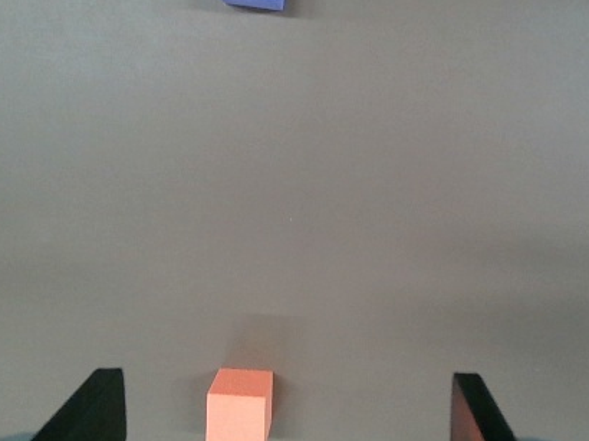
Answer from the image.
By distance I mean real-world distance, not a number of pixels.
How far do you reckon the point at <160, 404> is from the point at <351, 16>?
18.9 inches
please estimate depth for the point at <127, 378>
25.8 inches
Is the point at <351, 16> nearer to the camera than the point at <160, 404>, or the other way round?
the point at <351, 16>
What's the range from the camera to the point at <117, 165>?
23.8 inches
